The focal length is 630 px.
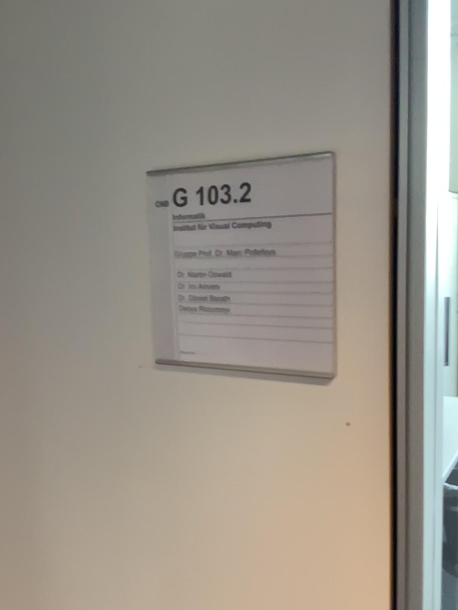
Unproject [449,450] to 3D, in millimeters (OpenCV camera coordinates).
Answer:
(711, 470, 2045)

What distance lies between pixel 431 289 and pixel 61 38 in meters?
0.51

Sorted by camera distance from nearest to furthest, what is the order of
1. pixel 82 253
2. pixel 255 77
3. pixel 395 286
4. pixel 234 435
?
pixel 395 286 < pixel 255 77 < pixel 234 435 < pixel 82 253

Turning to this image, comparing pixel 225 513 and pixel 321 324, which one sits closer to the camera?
pixel 321 324

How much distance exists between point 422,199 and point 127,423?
42 cm

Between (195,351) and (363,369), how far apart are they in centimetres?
19

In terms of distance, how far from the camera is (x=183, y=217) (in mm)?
682

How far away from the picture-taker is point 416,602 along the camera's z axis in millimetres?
611

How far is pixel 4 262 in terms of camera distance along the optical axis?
83 centimetres

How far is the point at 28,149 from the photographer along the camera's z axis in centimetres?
79

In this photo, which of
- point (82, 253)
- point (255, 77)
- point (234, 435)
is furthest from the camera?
point (82, 253)

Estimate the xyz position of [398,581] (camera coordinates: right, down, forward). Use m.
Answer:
(0.16, 0.27, 0.61)

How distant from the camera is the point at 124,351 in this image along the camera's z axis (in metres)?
0.75

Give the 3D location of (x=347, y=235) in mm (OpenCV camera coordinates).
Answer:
(111, -65, 597)

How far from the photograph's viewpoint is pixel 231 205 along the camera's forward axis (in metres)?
0.65

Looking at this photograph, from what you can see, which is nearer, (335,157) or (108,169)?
(335,157)

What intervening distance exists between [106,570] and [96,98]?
22.8 inches

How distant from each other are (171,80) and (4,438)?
0.53m

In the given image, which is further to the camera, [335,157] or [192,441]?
[192,441]

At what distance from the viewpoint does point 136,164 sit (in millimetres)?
706

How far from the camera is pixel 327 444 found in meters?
0.63

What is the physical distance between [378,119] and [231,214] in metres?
0.17

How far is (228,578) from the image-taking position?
2.31 feet
